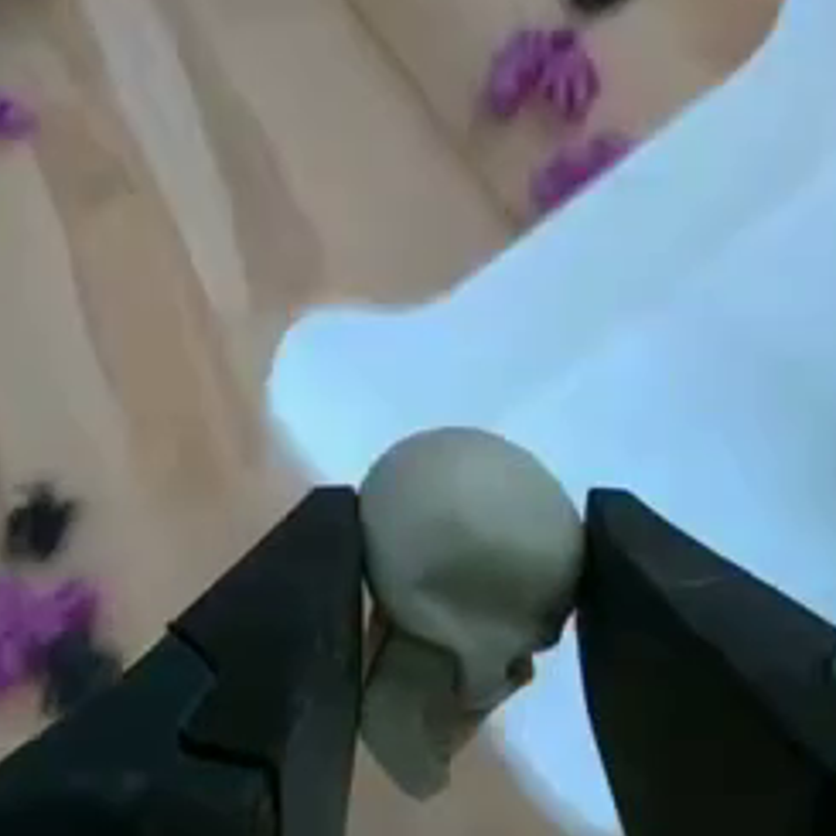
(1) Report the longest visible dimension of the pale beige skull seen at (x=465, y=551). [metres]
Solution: About 0.030 metres.
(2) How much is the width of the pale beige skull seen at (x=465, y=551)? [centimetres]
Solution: Approximately 1.7 centimetres.
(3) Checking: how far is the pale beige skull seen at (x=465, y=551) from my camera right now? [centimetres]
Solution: I'd estimate 9.7 centimetres.
